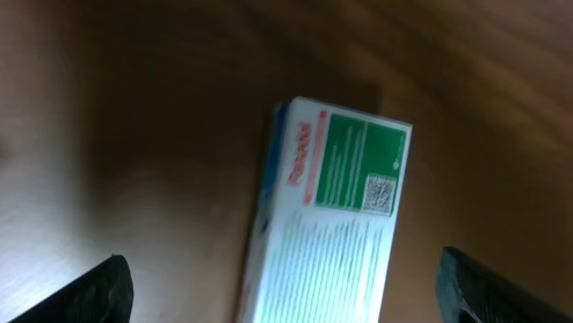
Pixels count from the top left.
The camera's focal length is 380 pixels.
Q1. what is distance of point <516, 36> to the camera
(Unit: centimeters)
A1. 20.5 cm

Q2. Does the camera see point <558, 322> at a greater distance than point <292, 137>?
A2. No

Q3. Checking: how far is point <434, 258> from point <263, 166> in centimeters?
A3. 10.5 cm

